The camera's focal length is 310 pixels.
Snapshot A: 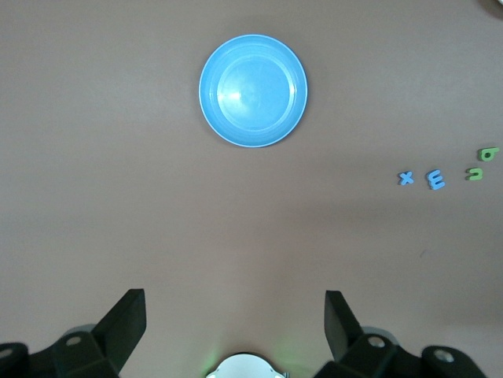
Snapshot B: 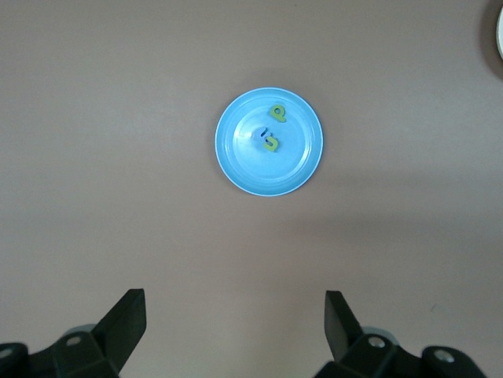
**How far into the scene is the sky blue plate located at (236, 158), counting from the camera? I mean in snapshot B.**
approximately 589 mm

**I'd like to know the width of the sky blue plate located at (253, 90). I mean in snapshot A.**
approximately 204 mm

